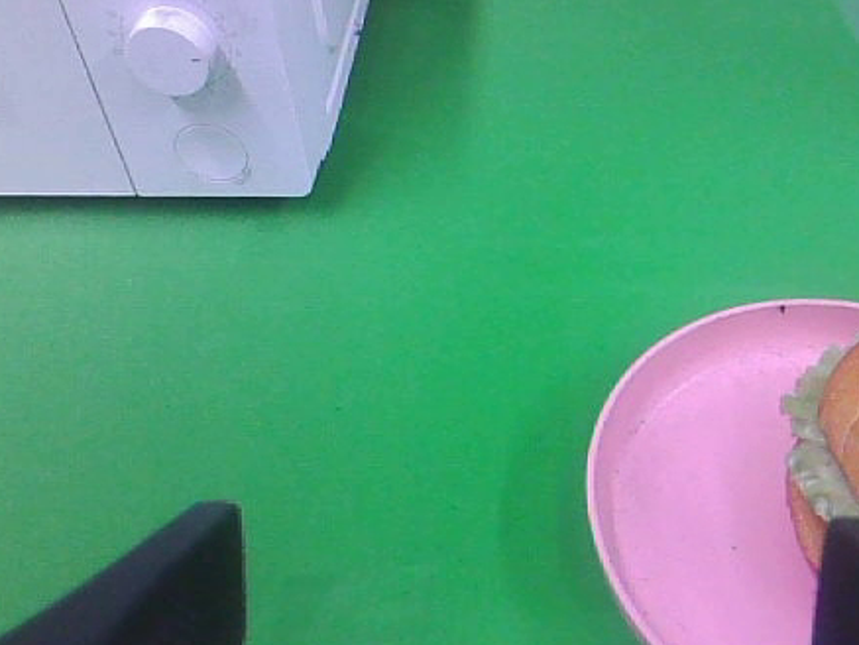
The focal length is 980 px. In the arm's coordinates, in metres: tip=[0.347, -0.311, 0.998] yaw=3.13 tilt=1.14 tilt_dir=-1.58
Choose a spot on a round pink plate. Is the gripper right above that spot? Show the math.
Round pink plate: at (698, 537)
Going straight down, the gripper lands: below the picture
Gap right in the picture ≈ 0.068 m
Gap up in the picture ≈ 0.155 m
Picture right, in the arm's axes = (cos(yaw), sin(yaw)) = (cos(3.13), sin(3.13)) = (-1.000, 0.012)
Picture up, in the arm's axes = (-sin(yaw), cos(yaw)) = (-0.012, -1.000)
Move = gap right · picture right + gap up · picture up = 0.068 · (-1.000, 0.012) + 0.155 · (-0.012, -1.000) = (-0.070, -0.154) m
Target = tip + move = (0.347, -0.311) + (-0.070, -0.154) = (0.277, -0.465) m
Length of the move = √((-0.070)² + (-0.154)²) = 0.169 m
Lined up (within 0.02 m)? 0.169 ≥ 0.02, so no
